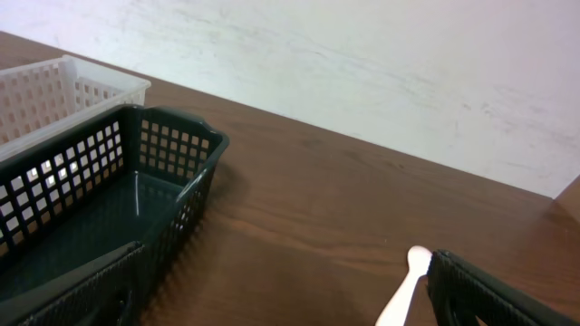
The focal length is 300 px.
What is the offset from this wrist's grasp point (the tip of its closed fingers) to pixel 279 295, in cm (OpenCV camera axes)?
(-0.7, 9.1, 17.9)

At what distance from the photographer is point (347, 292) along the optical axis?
11.63 inches

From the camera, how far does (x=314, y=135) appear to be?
22.86 inches

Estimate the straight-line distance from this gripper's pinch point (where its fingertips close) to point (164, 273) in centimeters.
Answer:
21.0

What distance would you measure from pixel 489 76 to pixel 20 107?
2.271ft

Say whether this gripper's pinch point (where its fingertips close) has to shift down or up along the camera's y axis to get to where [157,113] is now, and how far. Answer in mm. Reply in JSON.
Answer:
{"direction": "up", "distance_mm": 87}

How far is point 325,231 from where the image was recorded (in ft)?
1.188

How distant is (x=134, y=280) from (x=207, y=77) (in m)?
0.543

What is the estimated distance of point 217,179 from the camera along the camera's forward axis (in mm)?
391

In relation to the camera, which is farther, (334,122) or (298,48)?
(334,122)

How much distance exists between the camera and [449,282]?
8.2 cm

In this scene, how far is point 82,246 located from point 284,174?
261 millimetres

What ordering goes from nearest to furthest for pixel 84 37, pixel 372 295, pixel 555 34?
pixel 372 295, pixel 555 34, pixel 84 37

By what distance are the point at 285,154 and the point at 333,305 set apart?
0.263 m

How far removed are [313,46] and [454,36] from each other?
239mm

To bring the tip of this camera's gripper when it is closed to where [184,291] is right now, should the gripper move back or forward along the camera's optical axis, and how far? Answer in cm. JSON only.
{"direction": "forward", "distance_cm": 15.9}

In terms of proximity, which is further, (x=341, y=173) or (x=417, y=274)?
(x=341, y=173)

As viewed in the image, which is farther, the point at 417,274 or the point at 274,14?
the point at 274,14

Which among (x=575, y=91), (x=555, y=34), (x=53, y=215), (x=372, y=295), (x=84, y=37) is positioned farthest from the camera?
(x=84, y=37)

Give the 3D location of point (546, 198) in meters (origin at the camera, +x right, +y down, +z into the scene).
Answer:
(0.557, 0.080, 0.624)

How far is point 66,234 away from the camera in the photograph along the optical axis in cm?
26.4

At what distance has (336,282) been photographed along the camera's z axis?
0.303m

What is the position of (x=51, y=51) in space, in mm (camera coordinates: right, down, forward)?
(-477, -223, 588)

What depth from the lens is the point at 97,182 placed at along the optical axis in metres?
0.302

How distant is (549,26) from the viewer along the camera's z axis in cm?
47.3

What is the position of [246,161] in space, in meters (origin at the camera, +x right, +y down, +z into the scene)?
(-0.061, 0.000, 0.443)

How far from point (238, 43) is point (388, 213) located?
1.280 feet
